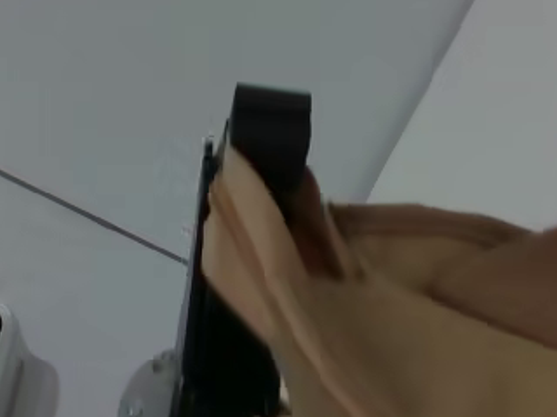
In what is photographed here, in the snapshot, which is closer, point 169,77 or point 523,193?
point 523,193

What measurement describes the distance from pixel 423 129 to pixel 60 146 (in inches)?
10.58

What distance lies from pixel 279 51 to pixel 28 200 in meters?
0.219

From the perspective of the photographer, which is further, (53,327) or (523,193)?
(53,327)

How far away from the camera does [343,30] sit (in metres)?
0.803

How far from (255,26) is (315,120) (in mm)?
87

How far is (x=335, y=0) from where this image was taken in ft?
2.613

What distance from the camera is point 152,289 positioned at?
812mm

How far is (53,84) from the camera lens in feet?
2.489

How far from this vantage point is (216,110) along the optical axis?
79.3 centimetres

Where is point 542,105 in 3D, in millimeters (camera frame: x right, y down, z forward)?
(161, -64, 657)

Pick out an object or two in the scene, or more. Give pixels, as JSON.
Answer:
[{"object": "bag", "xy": [523, 409]}]

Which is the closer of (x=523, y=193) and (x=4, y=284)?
(x=523, y=193)

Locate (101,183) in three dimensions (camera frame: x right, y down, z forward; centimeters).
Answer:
(-13.3, -1.9, 78.5)

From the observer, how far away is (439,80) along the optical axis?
79.8cm

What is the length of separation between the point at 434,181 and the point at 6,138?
30.9 cm

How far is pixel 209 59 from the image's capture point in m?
0.784

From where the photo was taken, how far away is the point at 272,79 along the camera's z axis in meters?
0.797
